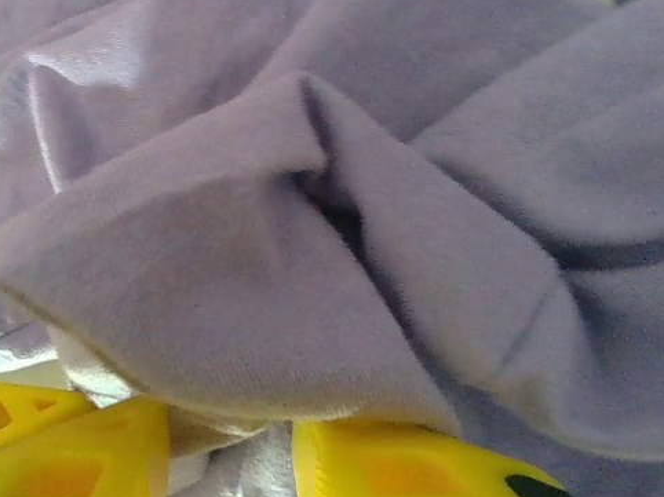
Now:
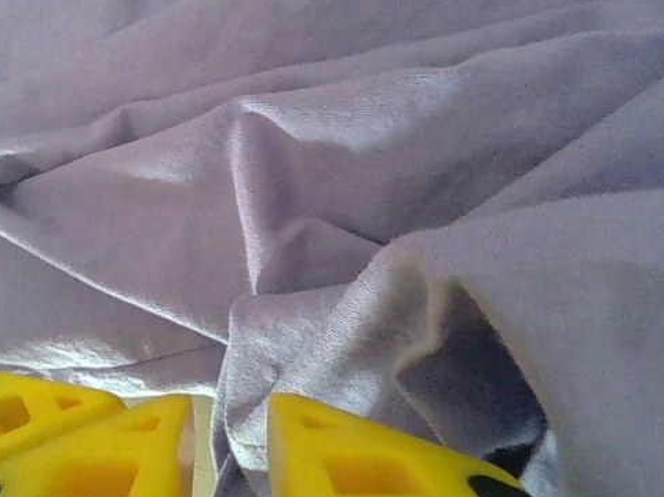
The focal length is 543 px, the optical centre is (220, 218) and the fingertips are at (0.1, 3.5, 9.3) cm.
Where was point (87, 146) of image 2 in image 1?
out of view
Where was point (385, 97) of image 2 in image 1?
[129, 27]
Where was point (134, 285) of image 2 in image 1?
out of view
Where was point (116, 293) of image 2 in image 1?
out of view
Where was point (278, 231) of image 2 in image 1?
[80, 179]
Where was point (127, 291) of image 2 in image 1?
out of view
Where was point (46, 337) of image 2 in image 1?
out of view
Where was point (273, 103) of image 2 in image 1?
[51, 53]
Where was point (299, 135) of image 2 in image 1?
[78, 80]
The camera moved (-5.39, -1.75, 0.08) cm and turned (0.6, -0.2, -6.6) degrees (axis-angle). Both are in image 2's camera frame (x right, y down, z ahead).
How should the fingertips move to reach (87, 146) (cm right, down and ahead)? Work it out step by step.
Same point in image 1: out of view, so can't triangulate
Depth ≈ 18.5 cm
Right of the camera = (x - centre x) * depth / focal length = (87 - 220) * 18.5 / 543 = -4.5 cm
Down from the camera = (y - centre y) * depth / focal length = (146 - 218) * 18.5 / 543 = -2.5 cm
From the fingertips = (right, down, depth) - fingertips = (-4.5, -2.5, 18.5) - (0.1, 3.5, 9.3) = (-4.6, -6.0, 9.2) cm
Between the fingers? no
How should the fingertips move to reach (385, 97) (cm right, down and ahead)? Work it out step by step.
Same point in image 1: (129, 27)
Lens distortion: small
Without the rotation = (129, 27) rotated by (-0.6, 0.2, 6.6) degrees = (153, 24)
Disparity in x = 153 - 385 = -232 px
Pixels from centre = 153 - 220 = -67 px
Depth = (focal length * move right - pixels from centre * move ahead) / disparity = (543 * (-5.39) - (-67) * 0.08) / (-232) = (-2926.77 - (-5.36)) / (-232) = -2921.41 / (-232) = 12.6 cm
Right of the camera = (x - centre x) * depth / focal length = (385 - 220) * 12.6 / 543 = 3.8 cm
Down from the camera = (y - centre y) * depth / focal length = (97 - 218) * 12.6 / 543 = -2.8 cm
From the fingertips = (right, down, depth) - fingertips = (3.8, -2.8, 12.6) - (0.1, 3.5, 9.3) = (3.7, -6.3, 3.3) cm
Between the fingers? no
